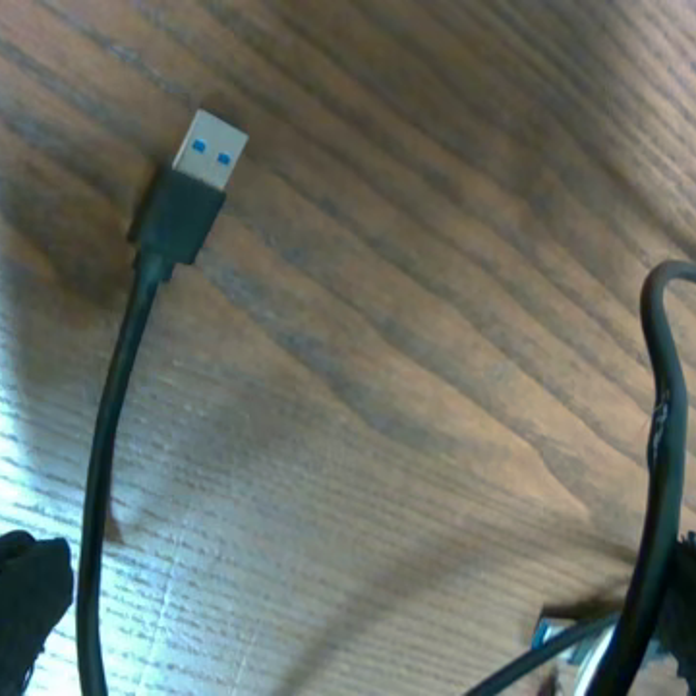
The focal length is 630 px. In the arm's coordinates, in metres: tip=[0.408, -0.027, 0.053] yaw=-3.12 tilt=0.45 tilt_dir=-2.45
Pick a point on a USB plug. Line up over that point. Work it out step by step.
USB plug: at (184, 202)
Where the gripper would land: (267, 443)
Gap right in the image ≈ -0.019 m
Gap up in the image ≈ 0.056 m
Image right, in the arm's axes = (cos(yaw), sin(yaw)) = (cos(-3.12), sin(-3.12)) = (-1.000, -0.022)
Image up, in the arm's axes = (-sin(yaw), cos(yaw)) = (0.022, -1.000)
Move = gap right * image right + gap up * image up = -0.019 * (-1.000, -0.022) + 0.056 * (0.022, -1.000) = (0.020, -0.056) m
New position = tip + move = (0.408, -0.027) + (0.020, -0.056) = (0.428, -0.083) m
Length of the move = sqrt(0.020^2 + (-0.056)^2) = 0.059 m
Lined up to begin with (within 0.02 m)? 0.059 >= 0.02, so no
